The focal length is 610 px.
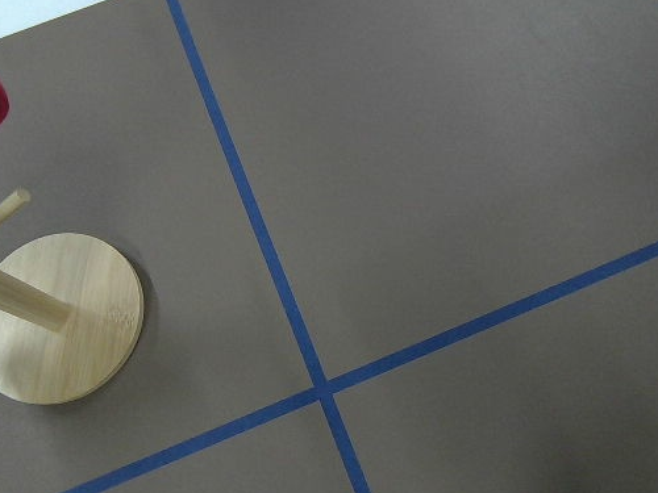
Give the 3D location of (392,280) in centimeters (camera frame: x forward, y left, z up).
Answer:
(45.8, -4.8, -2.6)

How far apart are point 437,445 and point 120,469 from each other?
0.725 feet

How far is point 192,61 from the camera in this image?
0.530 meters

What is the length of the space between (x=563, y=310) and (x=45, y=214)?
0.408 meters

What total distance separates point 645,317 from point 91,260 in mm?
411

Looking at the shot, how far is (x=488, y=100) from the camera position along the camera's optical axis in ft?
1.639

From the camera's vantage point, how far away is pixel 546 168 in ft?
1.567

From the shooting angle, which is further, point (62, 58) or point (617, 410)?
point (62, 58)

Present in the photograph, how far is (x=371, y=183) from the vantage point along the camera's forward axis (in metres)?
0.484

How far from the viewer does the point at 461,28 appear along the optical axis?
0.523 meters

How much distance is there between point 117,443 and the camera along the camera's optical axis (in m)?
0.435

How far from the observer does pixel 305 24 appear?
1.753 feet

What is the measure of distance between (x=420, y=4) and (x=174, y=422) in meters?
0.399

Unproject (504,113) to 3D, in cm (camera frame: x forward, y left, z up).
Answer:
(49.5, -14.3, 10.9)

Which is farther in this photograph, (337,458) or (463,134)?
(463,134)

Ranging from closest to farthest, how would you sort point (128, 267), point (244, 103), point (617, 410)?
point (617, 410)
point (128, 267)
point (244, 103)

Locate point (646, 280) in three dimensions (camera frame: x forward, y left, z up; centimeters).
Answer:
(44.5, -23.4, -2.5)

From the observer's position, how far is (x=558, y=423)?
0.419 m

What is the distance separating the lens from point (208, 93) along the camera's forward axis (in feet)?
1.702

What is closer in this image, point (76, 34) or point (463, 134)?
point (463, 134)

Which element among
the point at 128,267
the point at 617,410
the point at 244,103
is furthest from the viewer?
the point at 244,103

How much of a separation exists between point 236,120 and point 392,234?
0.164m

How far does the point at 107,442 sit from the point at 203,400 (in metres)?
0.073
